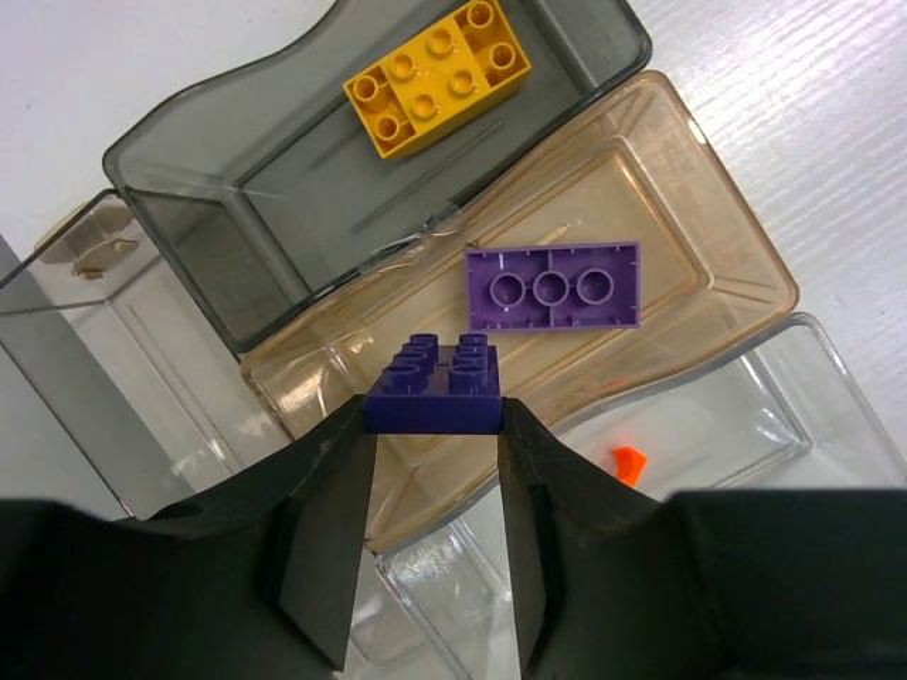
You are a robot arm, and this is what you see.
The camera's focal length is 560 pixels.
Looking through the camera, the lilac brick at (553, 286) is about 8.1 in away.
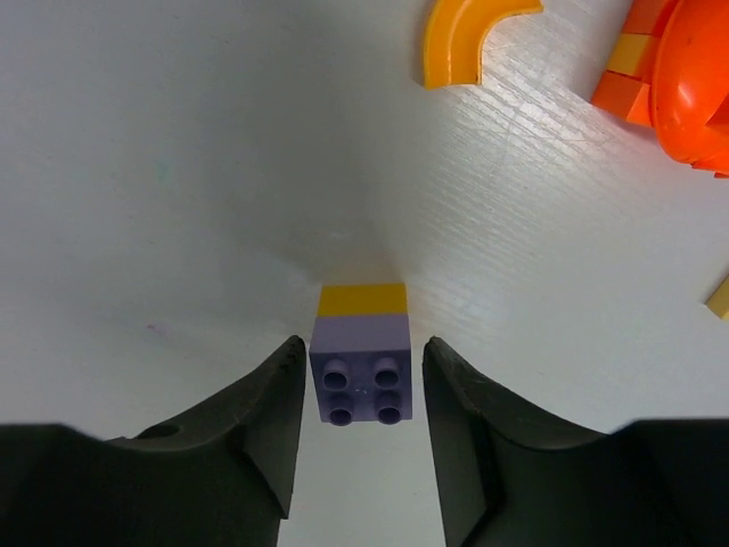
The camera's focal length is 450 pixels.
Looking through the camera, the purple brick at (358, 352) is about 5.3 in away.
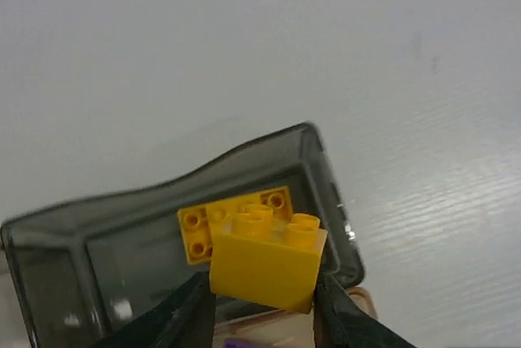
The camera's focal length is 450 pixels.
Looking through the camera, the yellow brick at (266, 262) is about 5.1 in away.
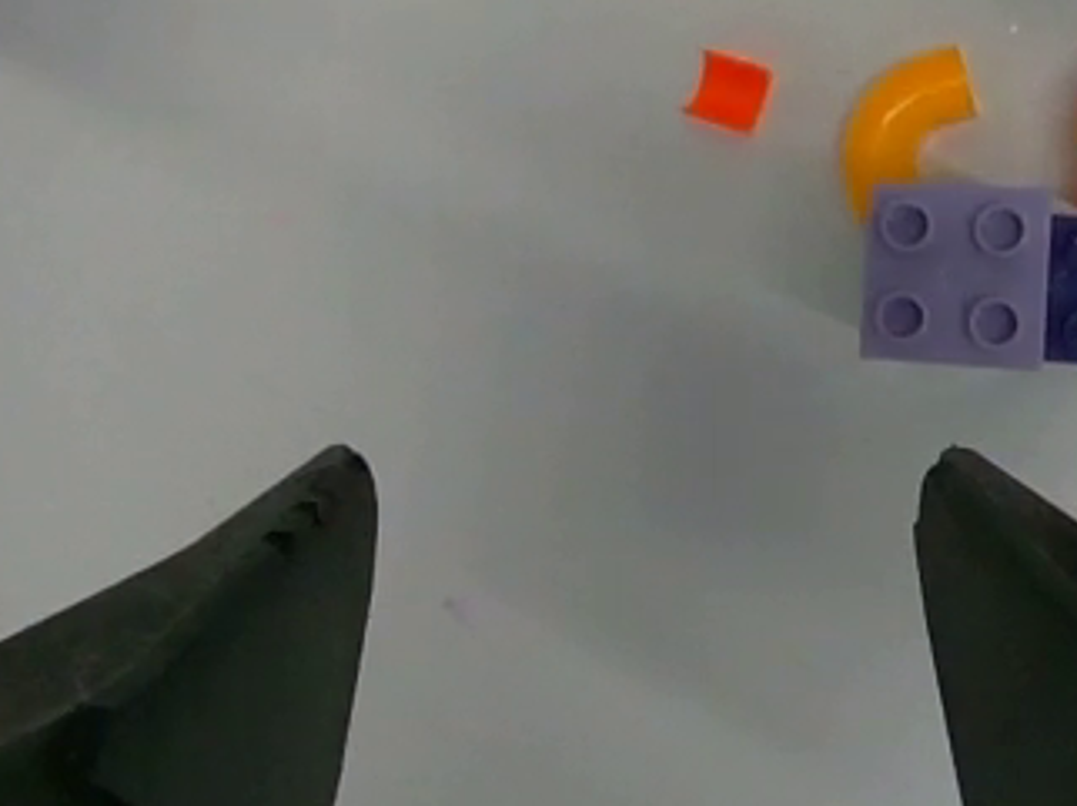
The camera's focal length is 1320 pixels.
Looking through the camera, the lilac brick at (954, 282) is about 9.0 in away.
